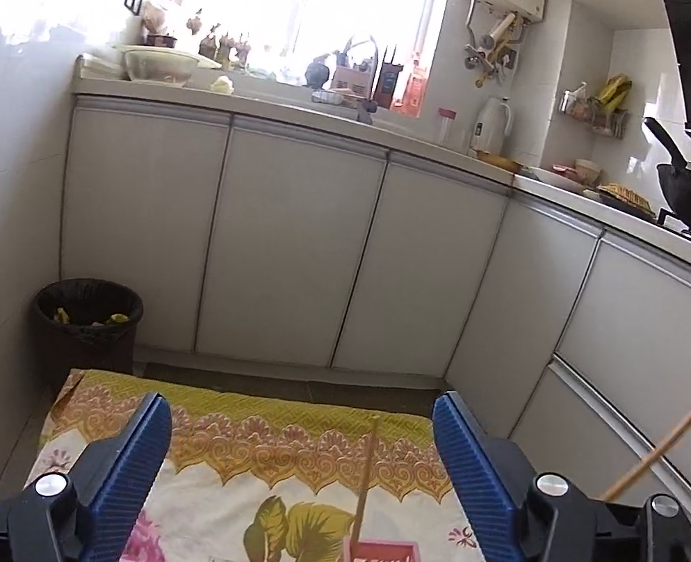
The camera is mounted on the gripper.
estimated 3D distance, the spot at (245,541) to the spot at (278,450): 16 cm
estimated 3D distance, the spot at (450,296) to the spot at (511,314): 21 cm
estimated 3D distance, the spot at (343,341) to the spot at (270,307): 25 cm
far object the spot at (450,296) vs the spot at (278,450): the spot at (450,296)
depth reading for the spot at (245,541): 41 cm
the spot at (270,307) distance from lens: 115 cm
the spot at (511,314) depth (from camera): 114 cm
